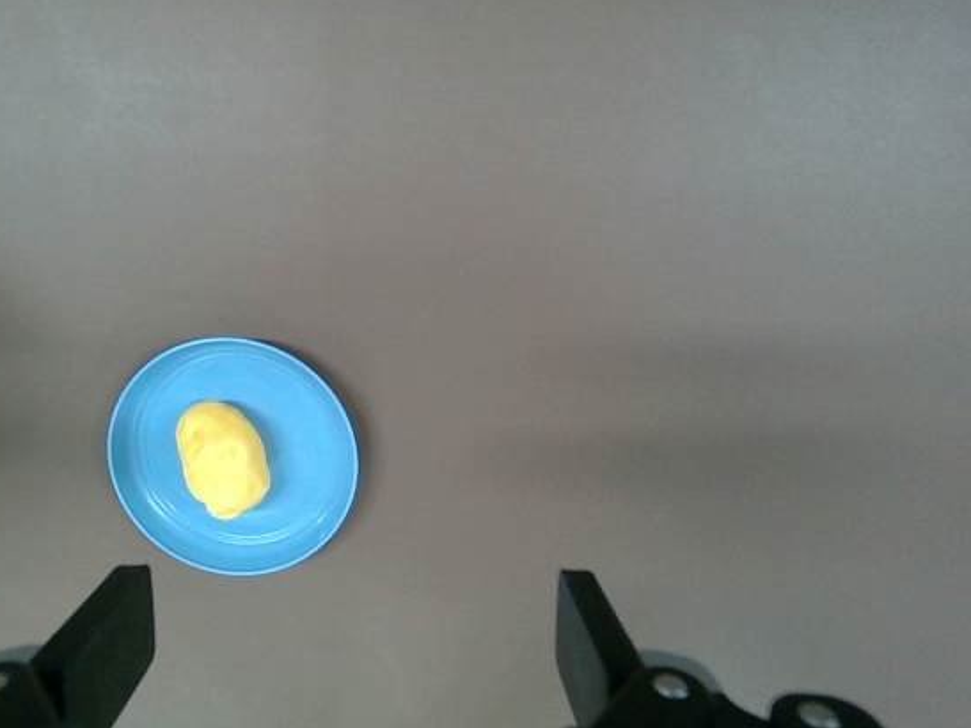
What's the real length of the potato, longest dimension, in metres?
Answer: 0.09 m
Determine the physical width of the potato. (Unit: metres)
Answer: 0.06 m
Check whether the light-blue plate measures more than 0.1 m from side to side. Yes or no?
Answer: yes
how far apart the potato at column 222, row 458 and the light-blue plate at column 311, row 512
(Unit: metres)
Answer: 0.09 m
